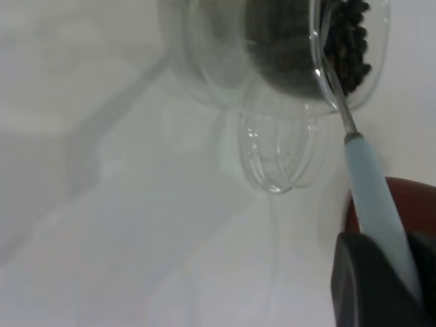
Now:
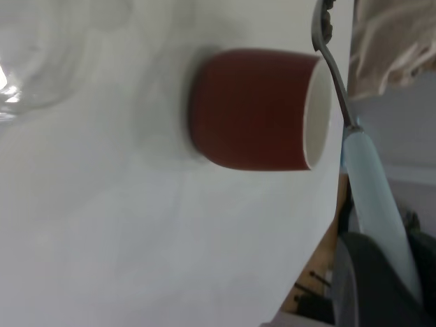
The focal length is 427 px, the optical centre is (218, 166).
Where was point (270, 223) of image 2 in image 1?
out of view
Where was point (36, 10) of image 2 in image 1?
[293, 134]
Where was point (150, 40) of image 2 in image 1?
[336, 161]
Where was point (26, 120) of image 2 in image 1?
[273, 194]
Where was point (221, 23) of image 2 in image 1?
[377, 158]
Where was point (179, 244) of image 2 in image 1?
[320, 320]
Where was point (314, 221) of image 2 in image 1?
out of view
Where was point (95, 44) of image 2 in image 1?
[311, 157]
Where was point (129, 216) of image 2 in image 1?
[299, 280]
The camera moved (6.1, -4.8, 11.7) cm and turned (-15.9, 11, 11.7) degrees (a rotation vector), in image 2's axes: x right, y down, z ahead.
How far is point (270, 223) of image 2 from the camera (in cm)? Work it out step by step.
Match in image 1: out of view, so can't triangulate
Estimated depth ≈ 54.0 cm
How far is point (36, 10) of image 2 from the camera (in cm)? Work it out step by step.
Match in image 1: (293, 134)
Lens distortion: small
Corrected for the turn = (293, 134) rotated by (15.9, -11, -11.7) degrees = (191, 4)
Parallax in x = 191 − 36 = 155 px
Pixels from centre = 191 − 218 = -27 px
Depth = (focal length × move right − pixels from centre × move ahead) / parallax = (427 × 6.1 − (-27) × 11.7) / 155 = (2604.7 − (-315.9)) / 155 = 2920.6 / 155 = 18.8 cm
